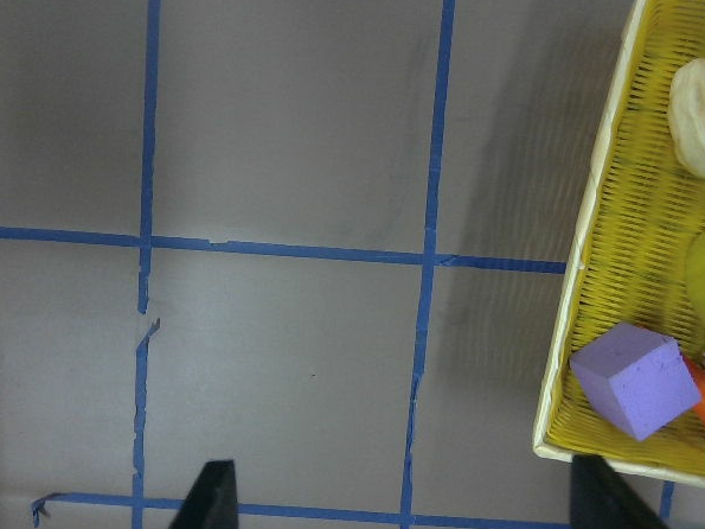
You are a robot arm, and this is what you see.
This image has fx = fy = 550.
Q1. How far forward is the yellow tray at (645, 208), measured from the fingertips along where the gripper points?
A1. 0.319 meters

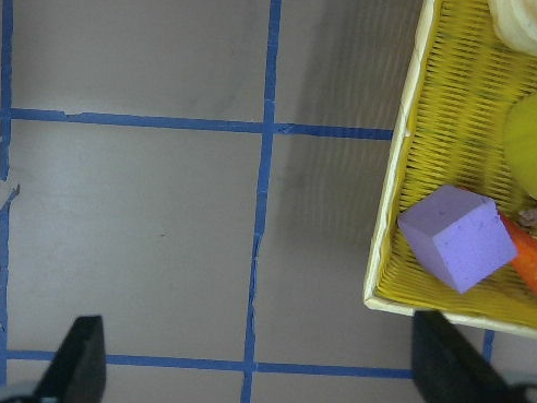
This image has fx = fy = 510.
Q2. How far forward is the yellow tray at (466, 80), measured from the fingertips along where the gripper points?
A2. 0.317 meters

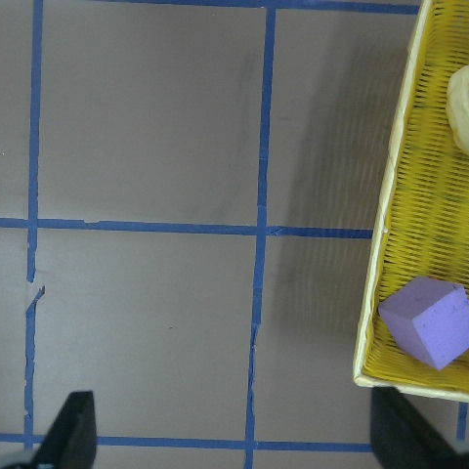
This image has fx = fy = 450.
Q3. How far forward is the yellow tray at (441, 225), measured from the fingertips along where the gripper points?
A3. 0.330 meters

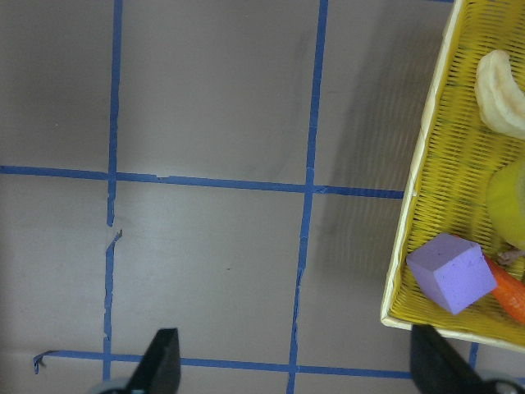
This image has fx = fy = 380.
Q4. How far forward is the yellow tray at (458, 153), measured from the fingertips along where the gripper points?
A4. 0.316 meters

